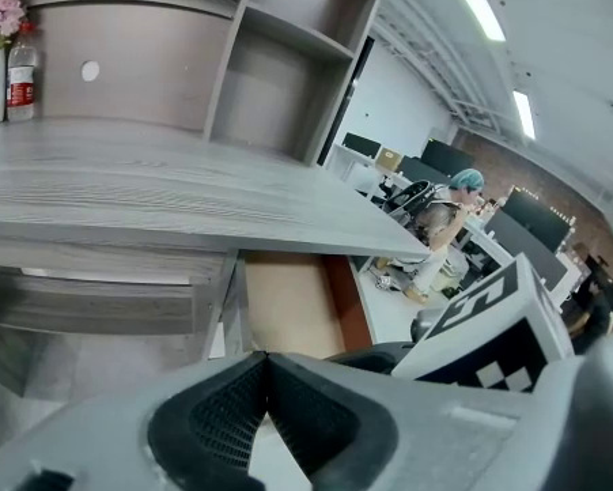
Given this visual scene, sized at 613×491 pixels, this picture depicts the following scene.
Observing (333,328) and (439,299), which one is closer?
(333,328)

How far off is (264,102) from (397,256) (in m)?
0.47

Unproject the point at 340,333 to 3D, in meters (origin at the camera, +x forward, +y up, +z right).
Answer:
(0.309, -0.138, 0.056)

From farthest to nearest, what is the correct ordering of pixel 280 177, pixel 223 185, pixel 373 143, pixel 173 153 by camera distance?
pixel 373 143
pixel 280 177
pixel 173 153
pixel 223 185

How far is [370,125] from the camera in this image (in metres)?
3.62

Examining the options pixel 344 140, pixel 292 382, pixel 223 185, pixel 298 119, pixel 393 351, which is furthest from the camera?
pixel 344 140

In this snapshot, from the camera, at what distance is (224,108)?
417 mm

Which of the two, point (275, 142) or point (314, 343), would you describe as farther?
point (275, 142)

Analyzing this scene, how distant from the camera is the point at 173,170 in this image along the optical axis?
0.599 ft

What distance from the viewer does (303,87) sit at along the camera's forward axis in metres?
0.47

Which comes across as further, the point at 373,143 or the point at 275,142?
the point at 373,143

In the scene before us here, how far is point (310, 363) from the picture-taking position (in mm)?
89

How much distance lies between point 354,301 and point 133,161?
0.34 meters

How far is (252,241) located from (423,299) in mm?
1927

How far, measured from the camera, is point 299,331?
0.28m

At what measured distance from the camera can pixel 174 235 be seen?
0.373 ft

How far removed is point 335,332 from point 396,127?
4715 millimetres

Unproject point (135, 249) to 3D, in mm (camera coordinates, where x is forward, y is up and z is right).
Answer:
(142, -2, -149)

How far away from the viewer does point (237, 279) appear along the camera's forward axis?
20.8 cm

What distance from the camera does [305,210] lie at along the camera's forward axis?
231mm

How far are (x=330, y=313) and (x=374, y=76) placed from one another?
14.260ft

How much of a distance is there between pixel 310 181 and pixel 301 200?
0.12m

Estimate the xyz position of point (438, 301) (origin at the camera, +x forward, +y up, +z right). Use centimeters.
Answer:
(193.6, -54.6, 135.7)
